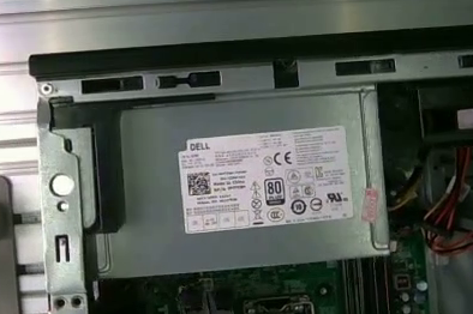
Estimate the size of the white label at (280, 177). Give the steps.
Actual span ≈ 7.7 cm
Edge pixels: (181, 187), (349, 171)
Span in pixels = √((349 − 181)² + (187 − 171)²) = 169 px
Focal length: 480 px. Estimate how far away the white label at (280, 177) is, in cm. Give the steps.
Depth = focal length × actual span ÷ span in pixels = 480 × 7.7 ÷ 169 = 21.9 cm
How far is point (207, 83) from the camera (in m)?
0.208
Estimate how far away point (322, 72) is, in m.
0.209
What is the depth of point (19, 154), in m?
0.372
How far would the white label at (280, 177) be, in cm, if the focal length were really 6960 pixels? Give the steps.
Depth = focal length × actual span ÷ span in pixels = 6960 × 7.7 ÷ 169 = 317.1 cm
